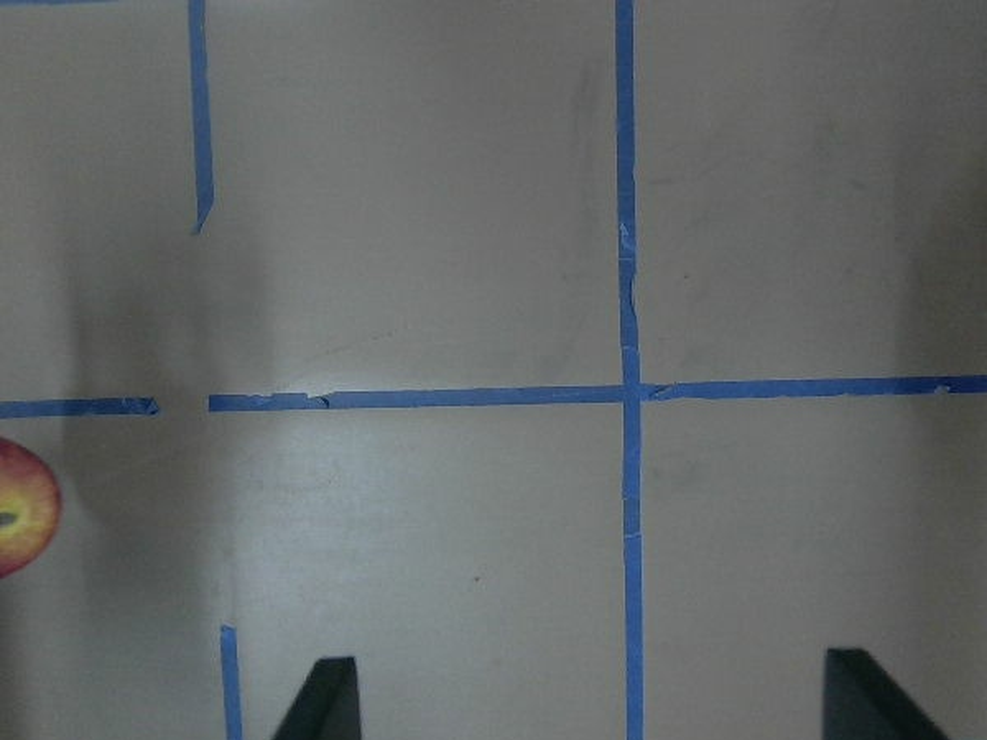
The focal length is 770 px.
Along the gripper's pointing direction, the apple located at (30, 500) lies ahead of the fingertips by 24.1 cm.
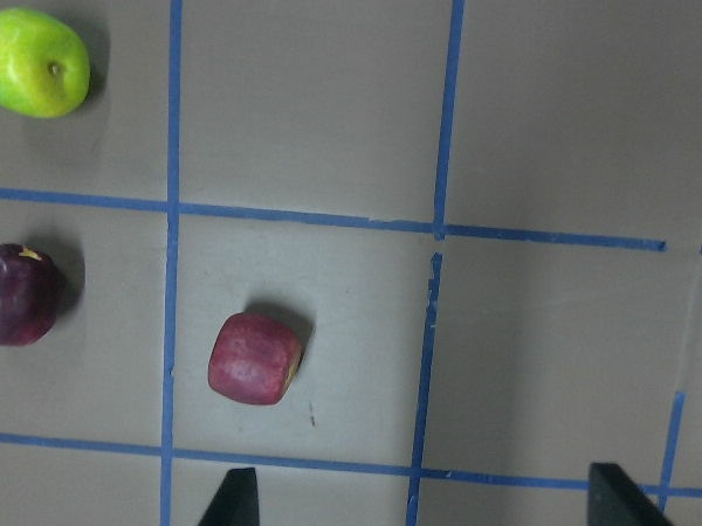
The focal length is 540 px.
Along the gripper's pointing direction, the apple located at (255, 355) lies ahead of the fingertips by 27.8 cm.
